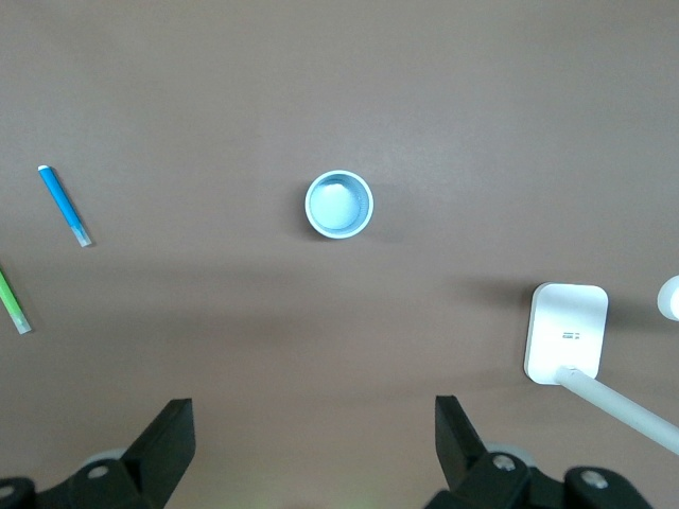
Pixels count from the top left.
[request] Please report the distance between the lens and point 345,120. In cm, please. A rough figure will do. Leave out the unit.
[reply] 62
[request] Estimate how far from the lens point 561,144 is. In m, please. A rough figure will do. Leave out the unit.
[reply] 0.63
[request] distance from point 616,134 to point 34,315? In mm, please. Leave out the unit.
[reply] 951
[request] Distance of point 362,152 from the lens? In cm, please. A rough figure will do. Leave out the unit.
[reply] 62
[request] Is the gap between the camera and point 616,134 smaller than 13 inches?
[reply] No.
